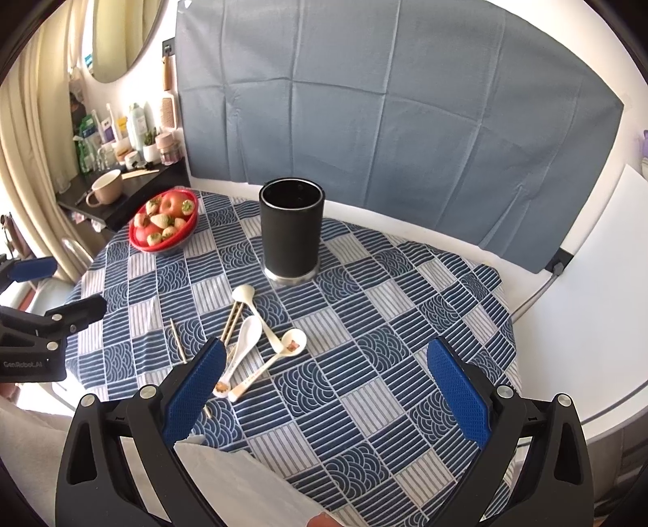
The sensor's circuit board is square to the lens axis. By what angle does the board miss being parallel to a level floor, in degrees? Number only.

43

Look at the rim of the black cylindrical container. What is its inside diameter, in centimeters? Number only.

9.7

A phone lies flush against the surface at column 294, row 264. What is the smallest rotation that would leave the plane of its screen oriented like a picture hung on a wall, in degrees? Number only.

1

